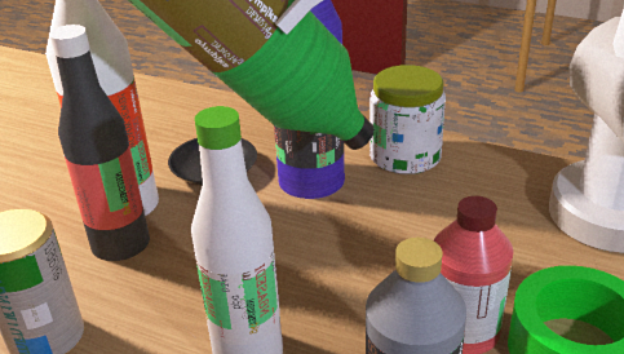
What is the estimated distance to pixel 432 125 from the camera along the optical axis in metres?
0.806

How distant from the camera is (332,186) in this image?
31.91 inches

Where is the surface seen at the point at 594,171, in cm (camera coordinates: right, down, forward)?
(27.6, -0.6, 71.2)

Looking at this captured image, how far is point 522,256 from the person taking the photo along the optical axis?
0.715 meters

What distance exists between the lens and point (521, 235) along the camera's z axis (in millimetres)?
742

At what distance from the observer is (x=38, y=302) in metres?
0.589

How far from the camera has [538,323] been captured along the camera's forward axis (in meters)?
0.576

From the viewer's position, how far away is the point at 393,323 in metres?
0.479

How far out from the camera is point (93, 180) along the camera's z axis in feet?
2.230

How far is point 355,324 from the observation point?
64.9 centimetres
